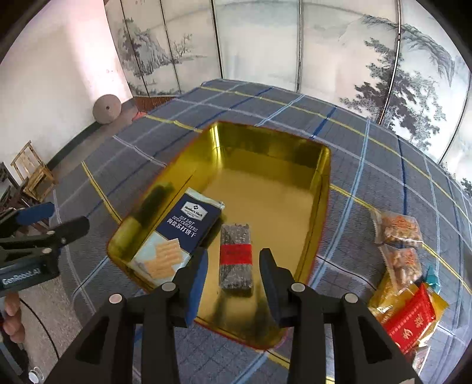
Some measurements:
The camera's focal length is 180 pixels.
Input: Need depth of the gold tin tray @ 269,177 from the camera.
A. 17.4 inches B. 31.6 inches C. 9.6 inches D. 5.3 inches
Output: C
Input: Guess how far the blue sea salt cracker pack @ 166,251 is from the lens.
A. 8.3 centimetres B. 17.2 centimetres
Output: B
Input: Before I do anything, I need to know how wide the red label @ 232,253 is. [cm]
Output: 1.7 centimetres
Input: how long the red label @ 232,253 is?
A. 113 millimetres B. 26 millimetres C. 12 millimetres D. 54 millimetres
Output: B
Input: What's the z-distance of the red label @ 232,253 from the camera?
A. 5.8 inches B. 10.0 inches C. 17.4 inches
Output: A
